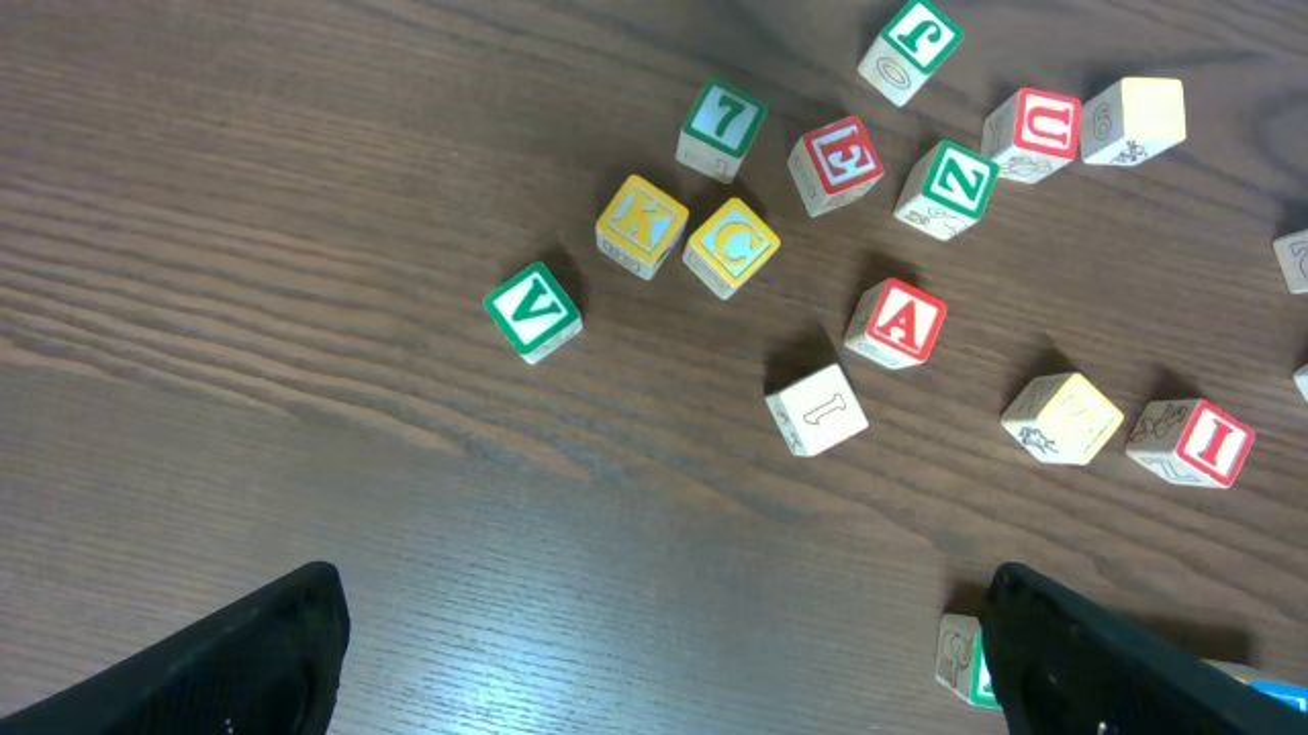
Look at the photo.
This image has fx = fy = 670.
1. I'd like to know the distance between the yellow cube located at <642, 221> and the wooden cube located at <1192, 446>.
About 0.260 m.
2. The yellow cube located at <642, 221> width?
About 0.032 m.
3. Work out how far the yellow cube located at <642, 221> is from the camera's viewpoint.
About 0.282 m.
